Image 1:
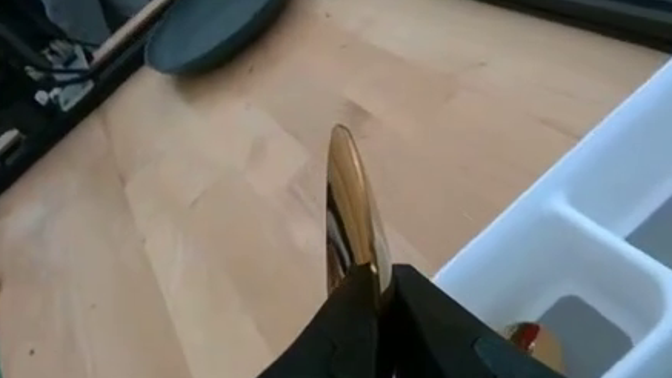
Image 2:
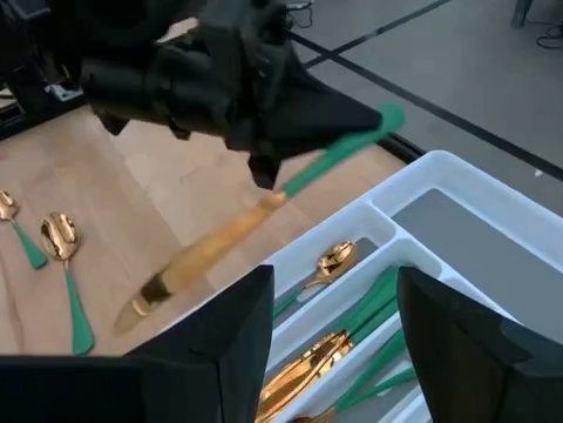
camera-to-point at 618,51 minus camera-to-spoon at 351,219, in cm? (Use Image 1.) 15.5 cm.
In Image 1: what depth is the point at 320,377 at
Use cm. 6.0 cm.
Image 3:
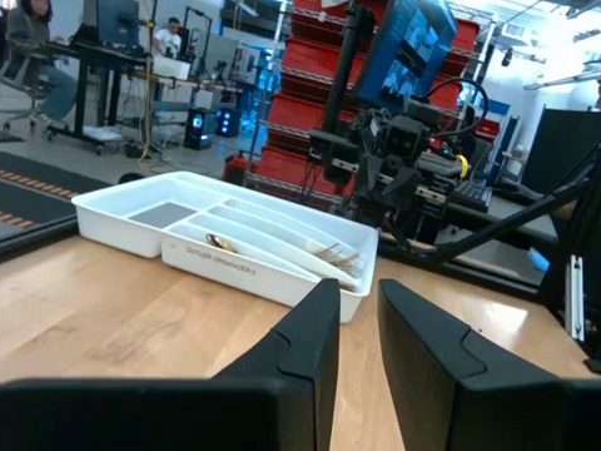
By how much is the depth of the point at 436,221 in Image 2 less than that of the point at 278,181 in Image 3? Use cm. 227.1 cm.
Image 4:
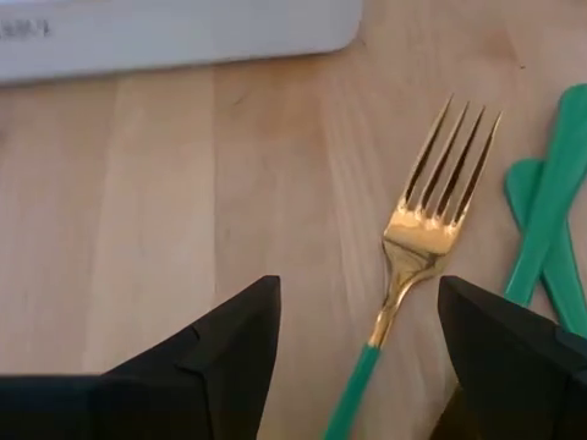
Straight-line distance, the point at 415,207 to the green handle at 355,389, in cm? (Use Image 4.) 6.9 cm.
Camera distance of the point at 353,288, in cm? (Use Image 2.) 37.6 cm.
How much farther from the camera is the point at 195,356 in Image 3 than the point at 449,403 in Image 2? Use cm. 29.5 cm.
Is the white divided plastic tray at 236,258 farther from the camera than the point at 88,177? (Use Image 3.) No.
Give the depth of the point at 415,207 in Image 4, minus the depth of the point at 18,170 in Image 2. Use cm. -46.8 cm.
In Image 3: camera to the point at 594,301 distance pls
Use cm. 72.8 cm.
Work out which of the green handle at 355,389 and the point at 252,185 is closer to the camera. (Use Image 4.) The green handle at 355,389.
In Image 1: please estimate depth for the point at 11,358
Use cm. 38.6 cm.
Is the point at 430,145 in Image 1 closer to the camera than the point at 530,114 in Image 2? Yes.
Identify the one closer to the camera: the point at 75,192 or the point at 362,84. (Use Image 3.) The point at 362,84.
